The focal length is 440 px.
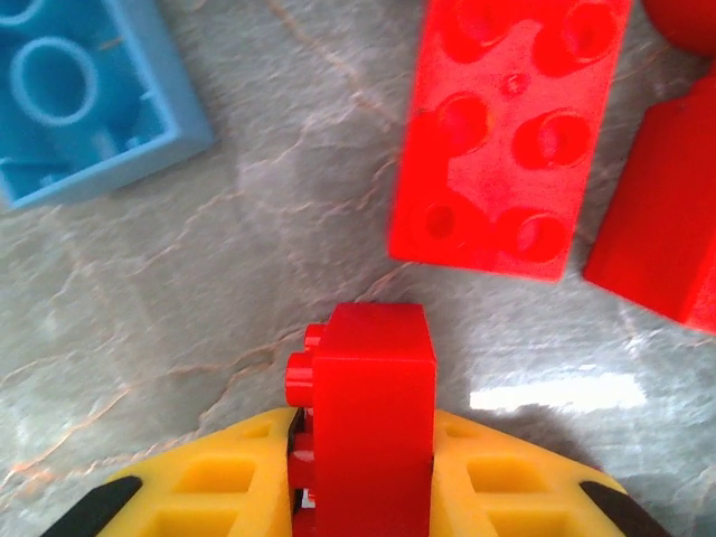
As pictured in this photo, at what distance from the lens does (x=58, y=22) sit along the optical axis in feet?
0.235

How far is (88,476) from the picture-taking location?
4.32 inches

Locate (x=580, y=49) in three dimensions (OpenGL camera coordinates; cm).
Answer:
(3.6, 3.5, -7.0)

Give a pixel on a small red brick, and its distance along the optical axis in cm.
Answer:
(371, 386), 6.9 cm

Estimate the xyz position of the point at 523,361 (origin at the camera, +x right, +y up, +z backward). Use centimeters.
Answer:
(4.0, -2.1, -10.2)

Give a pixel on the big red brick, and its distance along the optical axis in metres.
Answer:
(503,134), 0.073 metres

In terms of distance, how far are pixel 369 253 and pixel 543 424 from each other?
59 millimetres

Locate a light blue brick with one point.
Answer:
[78,101]

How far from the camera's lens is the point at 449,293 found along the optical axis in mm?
99

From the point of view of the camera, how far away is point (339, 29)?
8.8 cm

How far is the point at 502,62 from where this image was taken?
0.230 feet

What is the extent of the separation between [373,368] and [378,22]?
0.068 metres

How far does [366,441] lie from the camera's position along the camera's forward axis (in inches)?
2.78

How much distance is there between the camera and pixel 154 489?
0.196 ft

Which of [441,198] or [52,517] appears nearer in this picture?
[441,198]

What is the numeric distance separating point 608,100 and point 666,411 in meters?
0.074

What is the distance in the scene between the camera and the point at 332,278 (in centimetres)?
9.8

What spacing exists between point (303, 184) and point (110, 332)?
57 mm

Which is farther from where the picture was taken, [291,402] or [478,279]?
[478,279]
